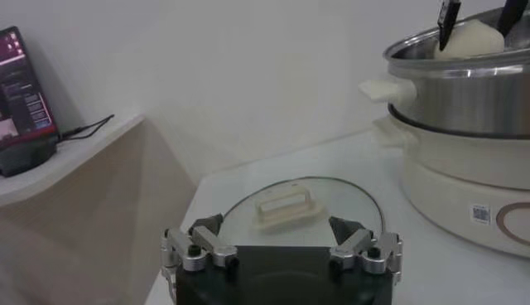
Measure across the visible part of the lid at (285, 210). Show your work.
Real span ≈ 26.5 cm
Endpoints: (230, 210), (380, 212)
Apparent span = √((380 − 230)² + (212 − 210)²) = 150 px
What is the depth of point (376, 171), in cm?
50.1
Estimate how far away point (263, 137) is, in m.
0.672
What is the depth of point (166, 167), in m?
0.709
